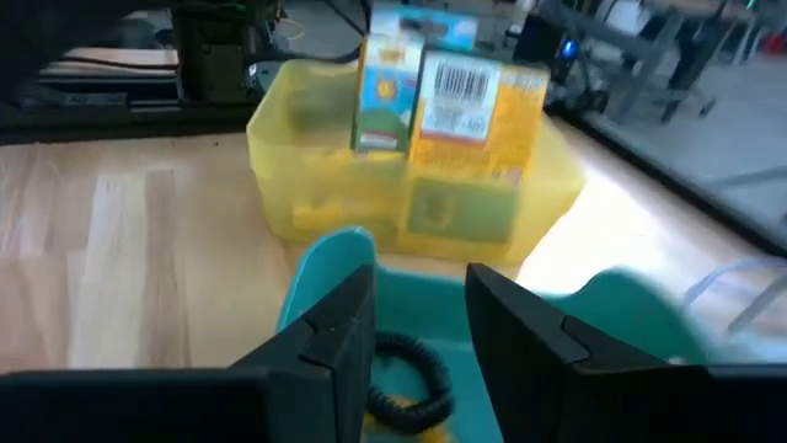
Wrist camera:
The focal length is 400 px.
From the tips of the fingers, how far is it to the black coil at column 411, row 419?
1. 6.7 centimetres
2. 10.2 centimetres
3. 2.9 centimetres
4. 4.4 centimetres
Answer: 1
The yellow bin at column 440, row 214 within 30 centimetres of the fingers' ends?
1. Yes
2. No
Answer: 1
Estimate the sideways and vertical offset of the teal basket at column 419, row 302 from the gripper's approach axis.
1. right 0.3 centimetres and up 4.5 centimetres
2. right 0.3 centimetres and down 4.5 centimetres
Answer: 2
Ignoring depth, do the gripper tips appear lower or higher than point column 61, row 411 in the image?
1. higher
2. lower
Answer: 1
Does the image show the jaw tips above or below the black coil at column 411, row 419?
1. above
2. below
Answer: 1
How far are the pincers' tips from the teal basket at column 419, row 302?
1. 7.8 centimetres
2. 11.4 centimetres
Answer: 1
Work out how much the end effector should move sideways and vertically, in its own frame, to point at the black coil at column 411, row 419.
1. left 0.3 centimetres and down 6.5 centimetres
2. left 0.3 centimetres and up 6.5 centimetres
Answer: 1
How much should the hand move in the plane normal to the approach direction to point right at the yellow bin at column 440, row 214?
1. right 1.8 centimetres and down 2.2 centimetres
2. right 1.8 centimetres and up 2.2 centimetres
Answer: 1
